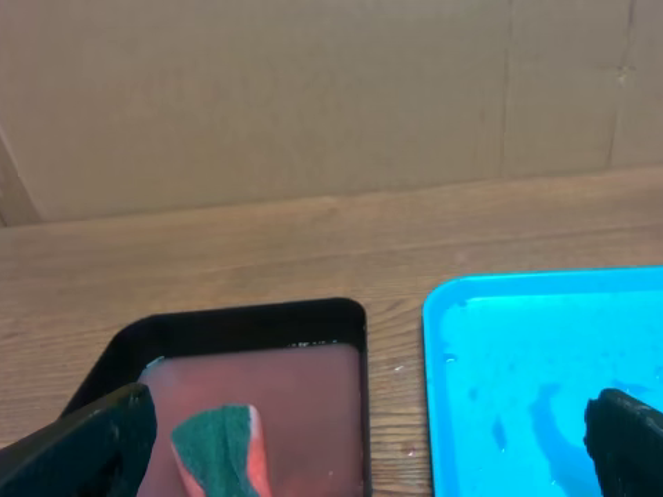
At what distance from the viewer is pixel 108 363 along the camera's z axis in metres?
0.332

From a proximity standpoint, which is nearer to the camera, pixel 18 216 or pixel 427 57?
pixel 427 57

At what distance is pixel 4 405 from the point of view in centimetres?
35.8

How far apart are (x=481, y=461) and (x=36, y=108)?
0.637m

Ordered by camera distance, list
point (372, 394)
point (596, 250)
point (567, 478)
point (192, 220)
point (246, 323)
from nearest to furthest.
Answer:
1. point (567, 478)
2. point (372, 394)
3. point (246, 323)
4. point (596, 250)
5. point (192, 220)

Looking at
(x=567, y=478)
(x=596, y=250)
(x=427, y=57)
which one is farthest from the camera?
(x=427, y=57)

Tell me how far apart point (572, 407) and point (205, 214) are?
19.62 inches

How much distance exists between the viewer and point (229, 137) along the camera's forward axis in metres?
0.589

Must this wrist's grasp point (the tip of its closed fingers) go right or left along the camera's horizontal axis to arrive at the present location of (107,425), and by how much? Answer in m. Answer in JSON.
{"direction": "left", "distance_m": 0.045}

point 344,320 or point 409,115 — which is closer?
point 344,320

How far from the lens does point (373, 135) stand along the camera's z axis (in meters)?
0.575

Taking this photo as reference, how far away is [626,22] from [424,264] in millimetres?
376

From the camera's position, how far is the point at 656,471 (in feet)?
0.210

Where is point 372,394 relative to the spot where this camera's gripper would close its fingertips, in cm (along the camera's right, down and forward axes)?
(2.0, 6.6, 21.2)

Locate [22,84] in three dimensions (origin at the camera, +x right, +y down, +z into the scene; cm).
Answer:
(-37.1, -19.8, 57.5)

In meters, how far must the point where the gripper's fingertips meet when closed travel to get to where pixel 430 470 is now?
0.189

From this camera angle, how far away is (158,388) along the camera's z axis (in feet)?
1.112

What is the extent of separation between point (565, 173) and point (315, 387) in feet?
1.491

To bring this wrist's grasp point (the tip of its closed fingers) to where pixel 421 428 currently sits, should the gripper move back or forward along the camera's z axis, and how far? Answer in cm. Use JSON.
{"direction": "forward", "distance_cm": 18.1}

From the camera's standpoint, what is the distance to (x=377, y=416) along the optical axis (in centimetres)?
29.0

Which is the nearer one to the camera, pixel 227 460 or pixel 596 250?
pixel 227 460

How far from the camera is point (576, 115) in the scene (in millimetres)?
541

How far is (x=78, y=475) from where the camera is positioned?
0.069 meters

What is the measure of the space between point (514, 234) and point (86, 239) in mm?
531

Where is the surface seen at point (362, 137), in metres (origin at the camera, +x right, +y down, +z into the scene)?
(0.041, -0.143, 0.576)

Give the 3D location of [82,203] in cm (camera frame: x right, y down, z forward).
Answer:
(-34.4, -6.2, 65.5)

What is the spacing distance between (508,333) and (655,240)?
0.685 feet
